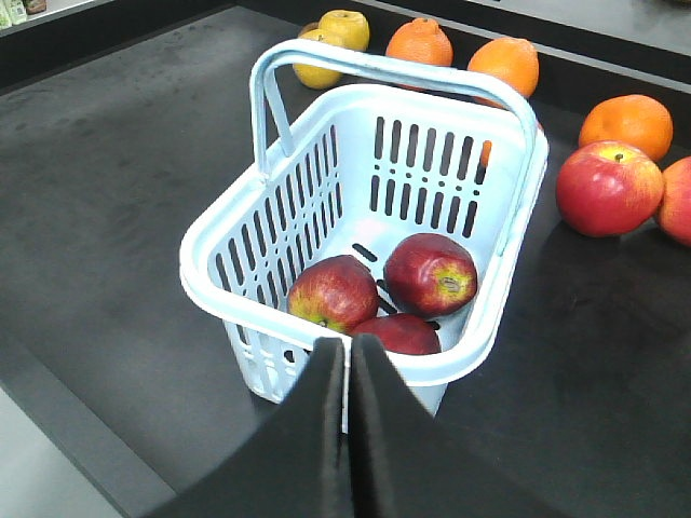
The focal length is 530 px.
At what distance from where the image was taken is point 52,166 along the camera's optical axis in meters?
0.641

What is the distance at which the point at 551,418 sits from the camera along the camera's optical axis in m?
0.414

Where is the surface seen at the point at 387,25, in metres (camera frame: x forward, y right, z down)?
(0.850, 0.061, -0.351)

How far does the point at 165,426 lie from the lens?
40.3 cm

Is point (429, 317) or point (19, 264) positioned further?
point (19, 264)

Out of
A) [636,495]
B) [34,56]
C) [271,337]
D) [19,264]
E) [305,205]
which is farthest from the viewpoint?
[34,56]

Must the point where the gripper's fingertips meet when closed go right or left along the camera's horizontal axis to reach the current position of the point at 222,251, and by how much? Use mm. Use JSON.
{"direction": "left", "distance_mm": 83}

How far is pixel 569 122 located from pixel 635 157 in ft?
0.787

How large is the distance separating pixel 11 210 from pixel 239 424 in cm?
37.2

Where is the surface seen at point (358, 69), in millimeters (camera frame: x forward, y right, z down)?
(306, 6, -101)

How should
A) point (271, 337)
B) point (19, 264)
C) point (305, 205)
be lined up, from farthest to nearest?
point (19, 264) → point (305, 205) → point (271, 337)

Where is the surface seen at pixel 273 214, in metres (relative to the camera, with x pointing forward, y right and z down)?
(0.410, -0.057, -0.025)

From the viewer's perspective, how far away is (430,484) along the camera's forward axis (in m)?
0.065

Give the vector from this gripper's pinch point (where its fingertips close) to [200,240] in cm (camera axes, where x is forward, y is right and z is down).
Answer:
(21.7, -9.3, -3.4)

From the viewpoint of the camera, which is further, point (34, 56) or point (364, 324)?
point (34, 56)

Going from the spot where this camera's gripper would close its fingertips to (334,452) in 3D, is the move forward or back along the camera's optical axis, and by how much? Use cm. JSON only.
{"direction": "back", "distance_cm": 4.5}

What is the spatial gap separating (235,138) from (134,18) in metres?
0.372

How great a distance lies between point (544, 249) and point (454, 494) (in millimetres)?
526

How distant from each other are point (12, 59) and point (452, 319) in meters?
0.732

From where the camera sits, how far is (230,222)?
0.358 m

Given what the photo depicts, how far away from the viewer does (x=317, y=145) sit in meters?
0.458

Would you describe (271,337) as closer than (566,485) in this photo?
Yes

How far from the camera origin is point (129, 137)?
0.687 metres

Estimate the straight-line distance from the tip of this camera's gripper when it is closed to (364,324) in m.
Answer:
0.276

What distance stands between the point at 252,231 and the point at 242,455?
0.319 metres

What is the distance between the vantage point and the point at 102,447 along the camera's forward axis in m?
0.367

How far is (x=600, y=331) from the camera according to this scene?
1.560 ft
